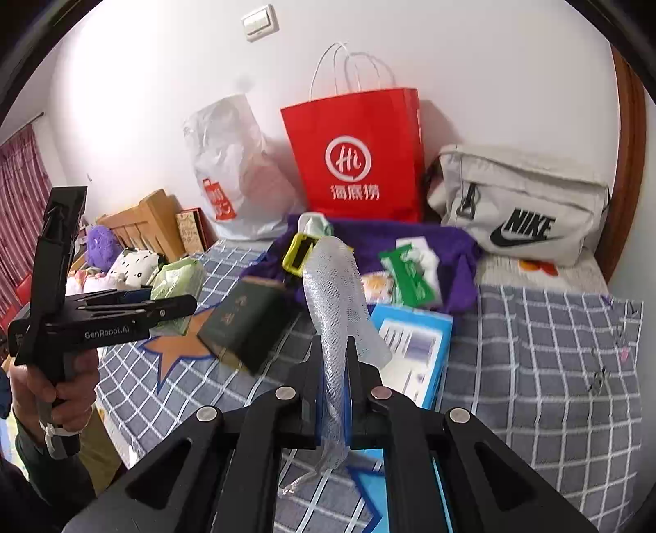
### For this image, determine the depth of the spot at pixel (253, 207). No need to be exact.
Approximately 19 in

### The spot at pixel (253, 207) to the spot at pixel (372, 405), how far? No need to be exact.
Approximately 19 in

### Give the 3D distance separating the spot at pixel (317, 477) and the spot at pixel (245, 357). No need to be exact.
Approximately 6 in

### Could you work out the distance between the spot at pixel (458, 272) and the spot at pixel (367, 146)? No need to be exact.
Approximately 10 in

### Depth estimate for the spot at pixel (245, 357), please. No need to be exact.
Approximately 11 in

